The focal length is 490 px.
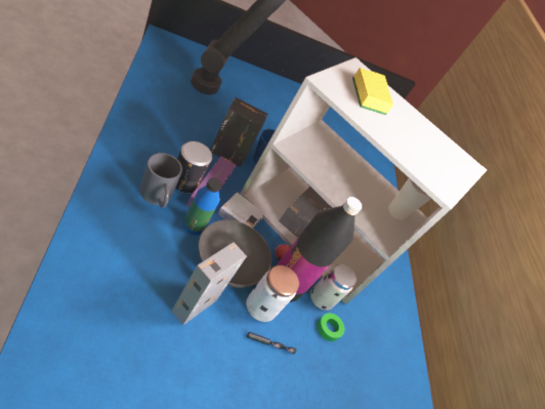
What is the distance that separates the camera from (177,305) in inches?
37.77

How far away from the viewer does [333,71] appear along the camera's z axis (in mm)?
1047

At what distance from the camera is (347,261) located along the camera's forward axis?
49.14 inches

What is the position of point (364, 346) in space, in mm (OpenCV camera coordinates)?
(206, 320, 1123)

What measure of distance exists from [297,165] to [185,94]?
48.8cm

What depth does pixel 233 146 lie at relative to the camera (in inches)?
50.08

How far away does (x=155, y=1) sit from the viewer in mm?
1494

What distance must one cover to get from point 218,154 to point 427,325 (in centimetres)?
72.2

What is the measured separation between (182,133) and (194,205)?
0.32 m

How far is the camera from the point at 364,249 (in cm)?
129.9

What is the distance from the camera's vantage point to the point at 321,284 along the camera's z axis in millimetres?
1106

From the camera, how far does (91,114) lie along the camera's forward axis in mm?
2254

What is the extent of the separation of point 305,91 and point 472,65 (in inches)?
30.18

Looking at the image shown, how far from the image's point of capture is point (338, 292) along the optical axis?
1076 millimetres

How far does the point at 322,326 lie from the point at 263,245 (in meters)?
0.22

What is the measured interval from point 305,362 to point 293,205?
367mm

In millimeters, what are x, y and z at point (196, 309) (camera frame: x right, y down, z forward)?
(-146, 200, 947)

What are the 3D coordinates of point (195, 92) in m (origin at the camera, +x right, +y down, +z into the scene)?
(-0.226, -0.326, 1.432)
